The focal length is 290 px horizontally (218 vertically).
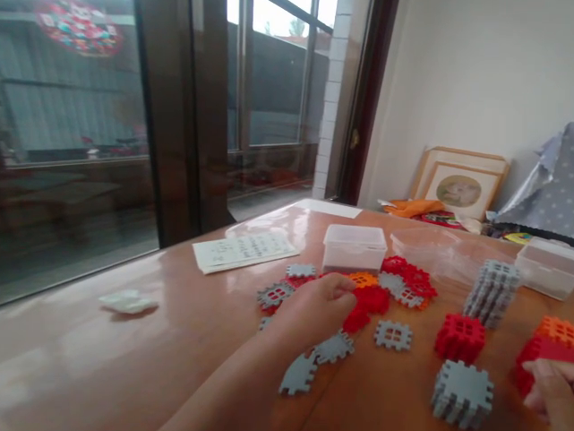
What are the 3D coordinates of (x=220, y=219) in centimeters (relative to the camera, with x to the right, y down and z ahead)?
(-19.7, 1.4, 106.7)

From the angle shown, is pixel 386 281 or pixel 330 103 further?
pixel 330 103

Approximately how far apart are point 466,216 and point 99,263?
225.4 cm

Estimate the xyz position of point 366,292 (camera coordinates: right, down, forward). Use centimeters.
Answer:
(13.9, 18.3, 51.5)

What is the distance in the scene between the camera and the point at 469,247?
58.7 cm

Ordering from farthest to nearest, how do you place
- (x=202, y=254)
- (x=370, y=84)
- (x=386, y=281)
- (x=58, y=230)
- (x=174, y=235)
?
(x=58, y=230) > (x=370, y=84) > (x=174, y=235) > (x=202, y=254) > (x=386, y=281)

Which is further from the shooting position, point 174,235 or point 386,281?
point 174,235

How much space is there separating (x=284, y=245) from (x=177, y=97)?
19.82 inches

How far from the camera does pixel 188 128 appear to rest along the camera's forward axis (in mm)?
830

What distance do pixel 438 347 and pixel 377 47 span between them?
1510 mm

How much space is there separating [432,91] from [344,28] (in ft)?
1.975

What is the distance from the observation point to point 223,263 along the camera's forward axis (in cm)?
65.2

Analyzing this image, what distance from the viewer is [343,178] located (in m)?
1.614

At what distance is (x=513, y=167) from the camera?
1274 millimetres

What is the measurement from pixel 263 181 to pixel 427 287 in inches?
69.93

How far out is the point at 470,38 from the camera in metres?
1.131

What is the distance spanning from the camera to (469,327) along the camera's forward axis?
1.216ft

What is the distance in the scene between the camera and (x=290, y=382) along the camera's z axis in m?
0.378

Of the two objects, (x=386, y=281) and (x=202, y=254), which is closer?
(x=386, y=281)

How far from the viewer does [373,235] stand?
56.7cm

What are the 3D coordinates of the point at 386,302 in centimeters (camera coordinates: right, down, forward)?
(16.9, 20.1, 49.2)

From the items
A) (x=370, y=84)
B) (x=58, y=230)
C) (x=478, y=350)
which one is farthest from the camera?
(x=58, y=230)

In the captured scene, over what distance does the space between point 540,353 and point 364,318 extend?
24.7cm
